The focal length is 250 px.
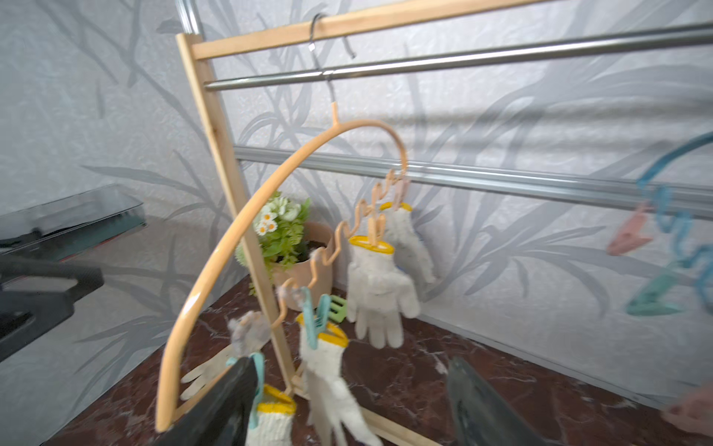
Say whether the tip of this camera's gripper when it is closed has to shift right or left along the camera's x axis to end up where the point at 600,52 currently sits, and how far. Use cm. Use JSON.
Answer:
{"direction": "right", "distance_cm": 15.1}

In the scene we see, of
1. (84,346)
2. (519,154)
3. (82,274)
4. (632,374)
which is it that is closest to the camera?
(82,274)

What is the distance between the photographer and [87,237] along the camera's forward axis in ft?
1.650

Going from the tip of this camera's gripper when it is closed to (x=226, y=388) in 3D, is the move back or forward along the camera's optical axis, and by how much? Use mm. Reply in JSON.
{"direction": "back", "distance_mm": 19}

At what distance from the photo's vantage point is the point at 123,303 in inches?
25.26

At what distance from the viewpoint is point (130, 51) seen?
56.6cm

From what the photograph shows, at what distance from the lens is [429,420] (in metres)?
0.484

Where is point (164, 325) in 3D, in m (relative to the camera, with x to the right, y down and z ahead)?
(-0.540, 0.275, 0.736)

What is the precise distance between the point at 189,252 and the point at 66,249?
29.6 centimetres

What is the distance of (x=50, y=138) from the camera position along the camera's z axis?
1.604 feet

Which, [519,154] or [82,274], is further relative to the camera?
[519,154]

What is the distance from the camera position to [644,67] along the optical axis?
1.069 ft

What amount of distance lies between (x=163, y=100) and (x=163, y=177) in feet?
0.600

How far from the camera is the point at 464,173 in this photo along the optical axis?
1.514 ft

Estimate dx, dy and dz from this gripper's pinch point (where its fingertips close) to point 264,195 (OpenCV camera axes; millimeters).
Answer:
(-62, -71, 91)

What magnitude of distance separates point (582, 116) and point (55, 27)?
0.927 m

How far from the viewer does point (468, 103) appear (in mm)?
441

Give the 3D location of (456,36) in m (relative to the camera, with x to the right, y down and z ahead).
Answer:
(0.176, -0.285, 0.408)

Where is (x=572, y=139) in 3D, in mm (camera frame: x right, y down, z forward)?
(351, -124, 393)

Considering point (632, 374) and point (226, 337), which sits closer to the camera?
point (632, 374)

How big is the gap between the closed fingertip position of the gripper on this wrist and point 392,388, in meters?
0.531

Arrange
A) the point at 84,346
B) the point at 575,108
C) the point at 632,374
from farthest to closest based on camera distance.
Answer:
the point at 84,346
the point at 632,374
the point at 575,108

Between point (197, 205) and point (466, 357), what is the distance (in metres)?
0.824

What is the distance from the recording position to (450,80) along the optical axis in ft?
1.441

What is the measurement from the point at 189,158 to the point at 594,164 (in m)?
0.904

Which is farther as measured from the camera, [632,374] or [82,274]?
[632,374]

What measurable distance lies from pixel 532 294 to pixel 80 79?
102.4 centimetres
